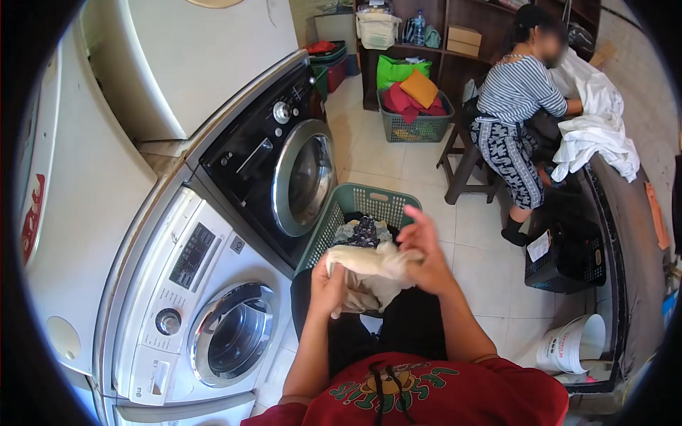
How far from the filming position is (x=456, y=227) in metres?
1.212

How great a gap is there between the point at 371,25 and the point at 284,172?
4.511 feet

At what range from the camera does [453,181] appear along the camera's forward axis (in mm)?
1241

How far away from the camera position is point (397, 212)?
108.9cm

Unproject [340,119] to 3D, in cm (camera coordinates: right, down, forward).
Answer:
(-13.0, -79.3, 195.2)

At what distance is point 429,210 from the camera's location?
4.240ft

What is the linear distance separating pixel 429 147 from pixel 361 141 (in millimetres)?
552

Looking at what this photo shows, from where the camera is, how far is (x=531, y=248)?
35.09 inches

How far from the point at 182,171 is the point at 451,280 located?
0.571 metres

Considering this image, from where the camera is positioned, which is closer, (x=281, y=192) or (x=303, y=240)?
(x=281, y=192)

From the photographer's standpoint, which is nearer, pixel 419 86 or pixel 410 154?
pixel 419 86

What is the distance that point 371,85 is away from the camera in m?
1.968

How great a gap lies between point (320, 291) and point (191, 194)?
0.340 m

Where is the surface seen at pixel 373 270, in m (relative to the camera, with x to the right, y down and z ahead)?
(0.030, 0.105, 0.333)

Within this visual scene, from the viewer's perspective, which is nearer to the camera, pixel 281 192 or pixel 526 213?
pixel 281 192

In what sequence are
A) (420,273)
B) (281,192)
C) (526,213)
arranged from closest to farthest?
(420,273)
(281,192)
(526,213)

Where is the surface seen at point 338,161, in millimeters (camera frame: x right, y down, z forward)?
(-120, -321, 1662)

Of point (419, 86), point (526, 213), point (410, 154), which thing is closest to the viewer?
point (526, 213)

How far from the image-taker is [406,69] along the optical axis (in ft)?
4.984

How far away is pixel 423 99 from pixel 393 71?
0.438m

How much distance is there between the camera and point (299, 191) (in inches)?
41.08

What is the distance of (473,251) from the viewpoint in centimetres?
111.1

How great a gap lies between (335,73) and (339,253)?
237.2 centimetres
